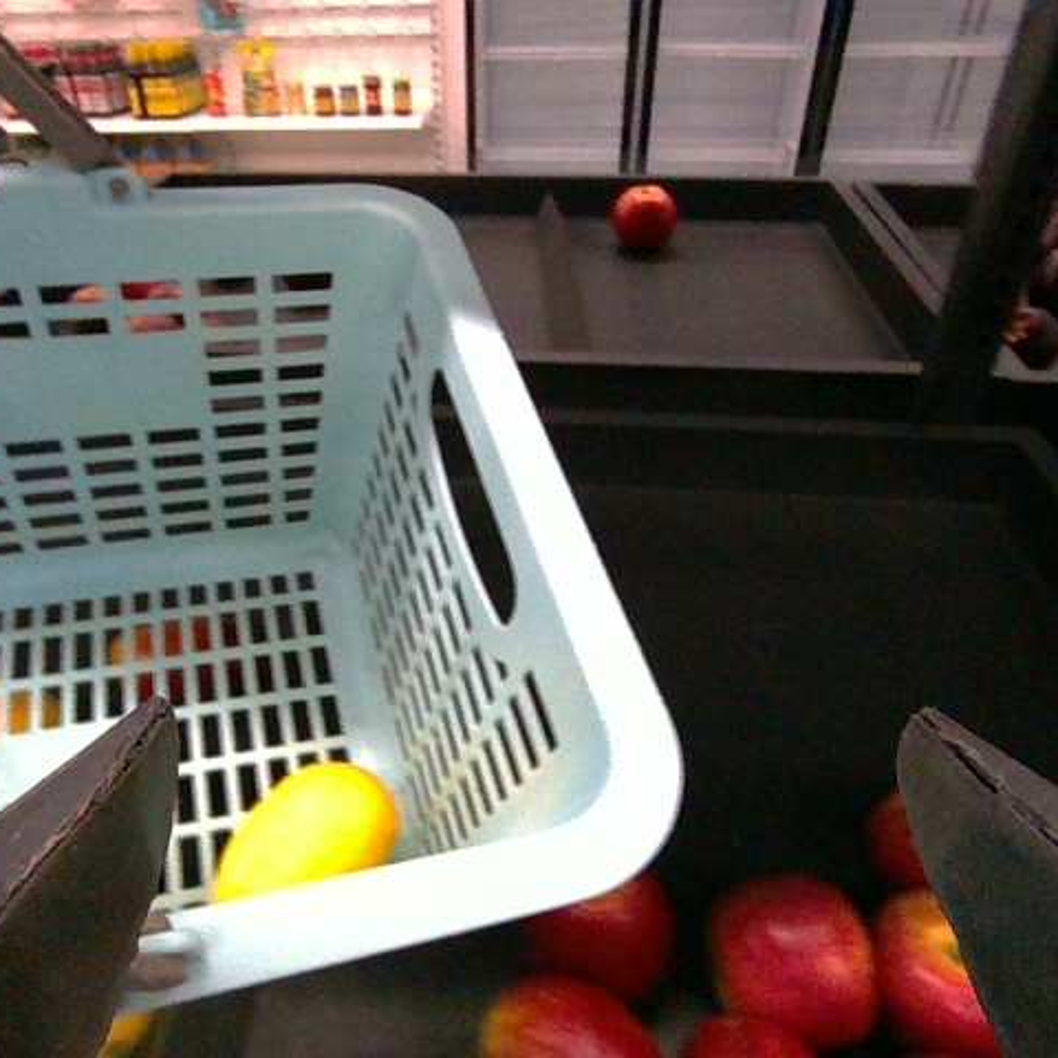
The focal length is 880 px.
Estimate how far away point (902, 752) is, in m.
0.101
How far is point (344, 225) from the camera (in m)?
0.340
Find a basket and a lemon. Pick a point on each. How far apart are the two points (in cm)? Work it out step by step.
Basket: at (212, 479), depth ≈ 42.3 cm
Lemon: at (329, 821), depth ≈ 32.7 cm
Difference in the image plane ≈ 15.2 cm
Depth difference = 42.3 - 32.7 = 9.6 cm
Total distance = √(difference in the image plane² + depth difference²) = √(15.2² + 9.6²) = 18.0 cm
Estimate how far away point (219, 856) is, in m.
0.358
